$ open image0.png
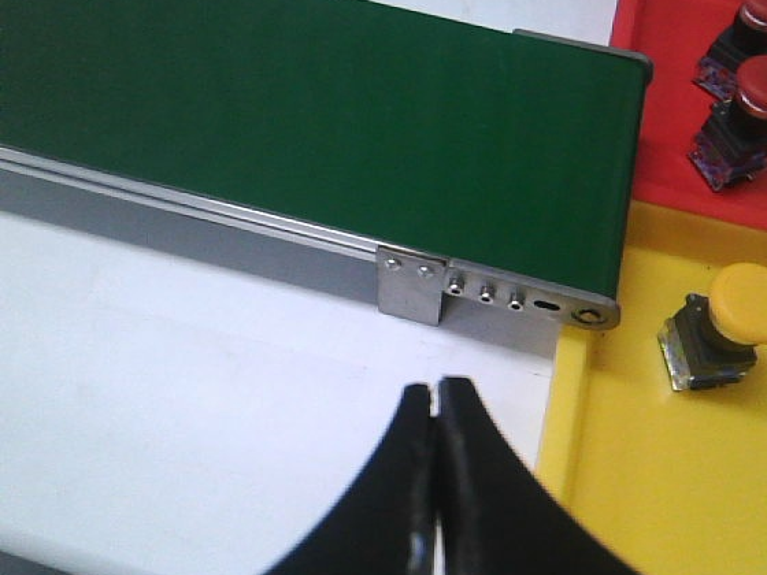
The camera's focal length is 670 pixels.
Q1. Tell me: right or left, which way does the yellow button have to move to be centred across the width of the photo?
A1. left

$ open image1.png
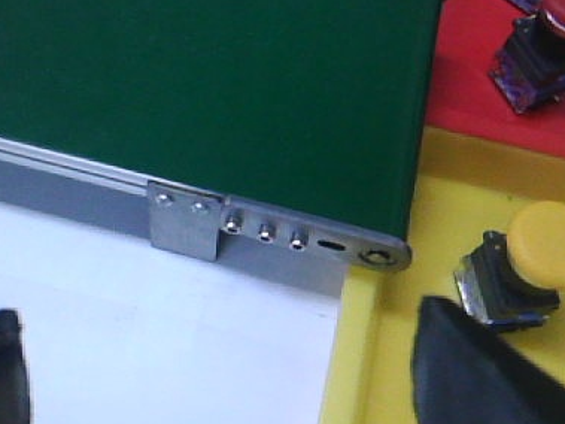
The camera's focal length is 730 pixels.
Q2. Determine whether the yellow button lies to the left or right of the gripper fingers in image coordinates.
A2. right

